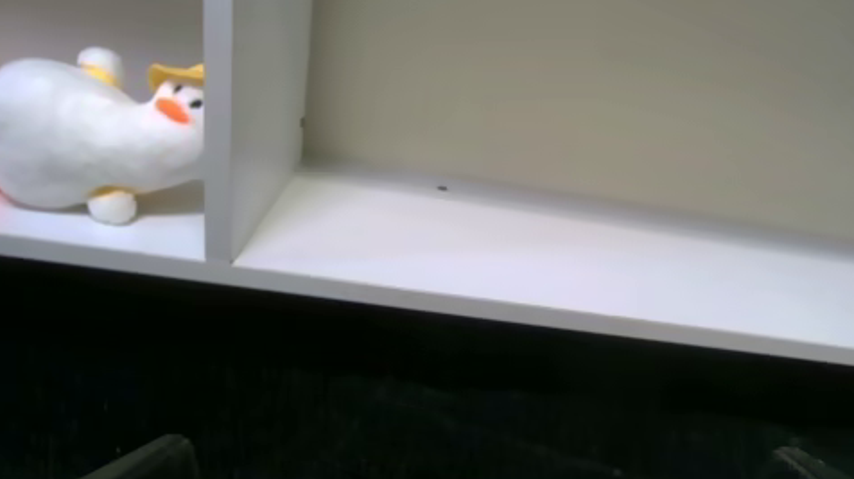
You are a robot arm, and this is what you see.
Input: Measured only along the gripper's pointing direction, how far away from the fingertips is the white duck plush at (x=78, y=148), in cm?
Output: Around 18.4 centimetres
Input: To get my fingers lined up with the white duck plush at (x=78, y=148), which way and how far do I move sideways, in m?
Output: Left: 0.205 metres
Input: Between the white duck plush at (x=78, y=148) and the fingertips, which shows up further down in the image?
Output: The fingertips
